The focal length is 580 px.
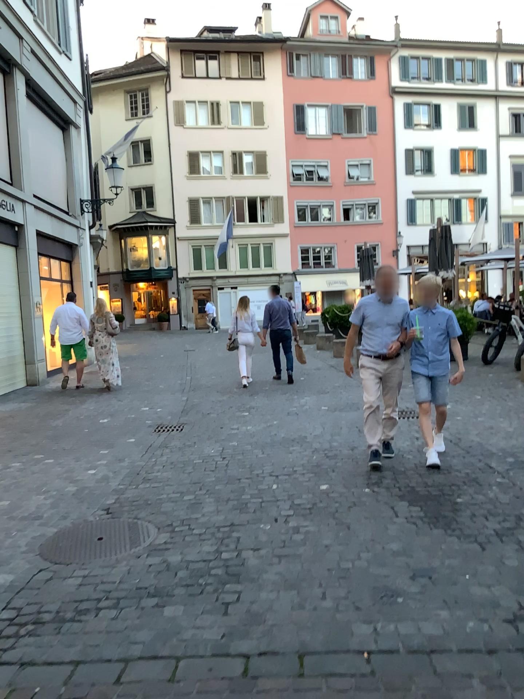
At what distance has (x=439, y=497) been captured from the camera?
398cm

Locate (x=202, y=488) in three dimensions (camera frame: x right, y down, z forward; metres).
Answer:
(-0.45, 1.13, 4.47)

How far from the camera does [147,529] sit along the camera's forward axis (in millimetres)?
3697

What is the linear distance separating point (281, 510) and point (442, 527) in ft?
3.38

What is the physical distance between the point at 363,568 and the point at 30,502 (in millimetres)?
2652

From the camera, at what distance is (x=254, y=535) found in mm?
3473

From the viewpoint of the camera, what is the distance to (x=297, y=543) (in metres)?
3.30

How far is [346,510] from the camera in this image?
12.4 feet

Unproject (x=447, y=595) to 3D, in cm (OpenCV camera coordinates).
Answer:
(85, 115, 264)

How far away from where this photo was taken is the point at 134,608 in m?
2.70

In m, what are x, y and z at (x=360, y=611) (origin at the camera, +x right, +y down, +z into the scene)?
(0.43, 1.18, 2.53)

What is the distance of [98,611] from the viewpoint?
271cm

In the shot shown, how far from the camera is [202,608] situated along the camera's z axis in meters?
2.64

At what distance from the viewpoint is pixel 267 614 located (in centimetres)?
255
